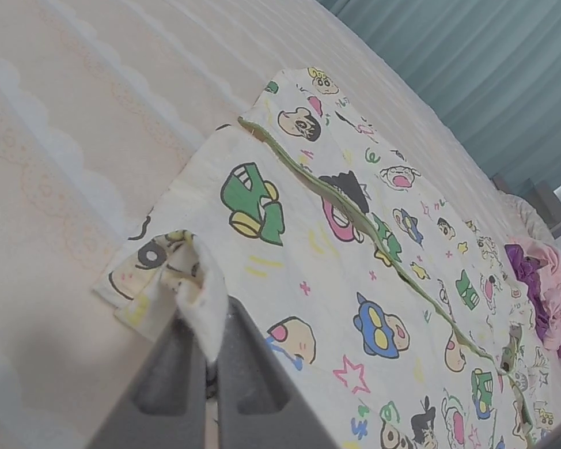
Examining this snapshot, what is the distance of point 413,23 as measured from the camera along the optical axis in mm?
1264

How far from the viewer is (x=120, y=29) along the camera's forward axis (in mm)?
173

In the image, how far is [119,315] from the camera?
0.325ft

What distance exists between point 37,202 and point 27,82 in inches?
2.85

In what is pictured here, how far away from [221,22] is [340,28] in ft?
2.570

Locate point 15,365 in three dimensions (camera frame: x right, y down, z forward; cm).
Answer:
(-7.8, 5.1, 7.0)

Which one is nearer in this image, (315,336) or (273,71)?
(315,336)

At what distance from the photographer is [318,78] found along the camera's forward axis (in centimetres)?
36.9

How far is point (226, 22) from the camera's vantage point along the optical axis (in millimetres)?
311

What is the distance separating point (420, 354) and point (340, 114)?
0.271m

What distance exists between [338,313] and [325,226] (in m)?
0.057

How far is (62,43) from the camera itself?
129 mm

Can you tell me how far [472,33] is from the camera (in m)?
1.221

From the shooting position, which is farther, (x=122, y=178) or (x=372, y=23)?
(x=372, y=23)

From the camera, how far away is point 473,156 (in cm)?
165.6

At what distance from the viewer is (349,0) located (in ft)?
4.120

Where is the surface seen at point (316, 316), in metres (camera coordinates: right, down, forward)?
(0.020, 0.049, 0.165)

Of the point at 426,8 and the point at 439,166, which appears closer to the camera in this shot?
the point at 439,166

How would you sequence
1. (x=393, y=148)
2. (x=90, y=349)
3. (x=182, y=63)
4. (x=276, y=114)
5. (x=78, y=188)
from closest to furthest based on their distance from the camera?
1. (x=90, y=349)
2. (x=78, y=188)
3. (x=182, y=63)
4. (x=276, y=114)
5. (x=393, y=148)

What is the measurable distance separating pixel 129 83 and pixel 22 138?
8.4 centimetres

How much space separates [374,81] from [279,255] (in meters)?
0.672

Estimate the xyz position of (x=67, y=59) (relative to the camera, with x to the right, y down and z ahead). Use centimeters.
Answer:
(-12.5, -9.4, 12.8)

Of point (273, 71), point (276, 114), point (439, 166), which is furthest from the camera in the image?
point (439, 166)
